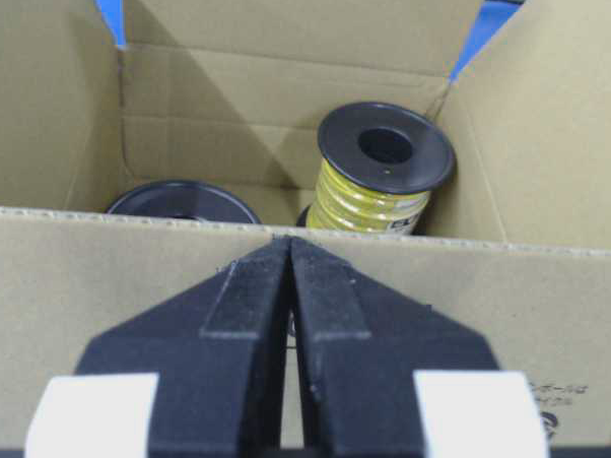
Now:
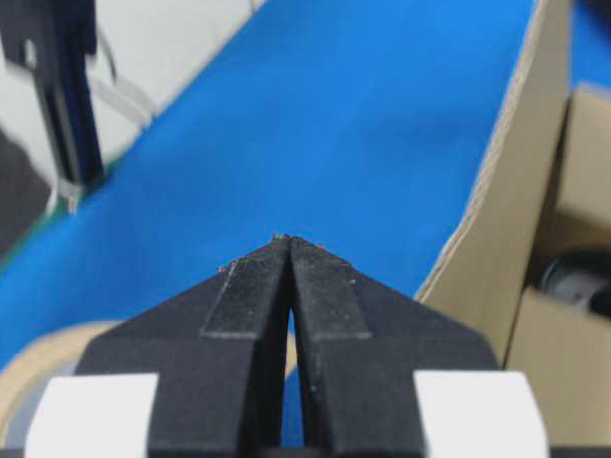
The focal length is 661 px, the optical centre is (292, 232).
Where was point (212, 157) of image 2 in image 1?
out of view
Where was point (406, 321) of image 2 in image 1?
on the gripper
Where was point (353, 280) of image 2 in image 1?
on the gripper
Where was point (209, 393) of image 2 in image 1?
on the gripper
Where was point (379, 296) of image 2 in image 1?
on the gripper
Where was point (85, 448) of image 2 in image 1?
on the gripper
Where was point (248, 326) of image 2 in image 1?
on the gripper
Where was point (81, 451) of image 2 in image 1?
on the gripper
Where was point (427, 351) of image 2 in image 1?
on the gripper
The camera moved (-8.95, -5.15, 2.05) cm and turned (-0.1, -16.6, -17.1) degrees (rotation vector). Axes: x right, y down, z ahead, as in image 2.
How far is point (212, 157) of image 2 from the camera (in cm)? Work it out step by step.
Same point in image 1: out of view, so can't triangulate
Depth by eye ≈ 46.8 cm
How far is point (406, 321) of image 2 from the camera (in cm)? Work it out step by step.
Same point in image 1: it moves with the camera, so can't triangulate
Depth by eye ≈ 10.3 cm
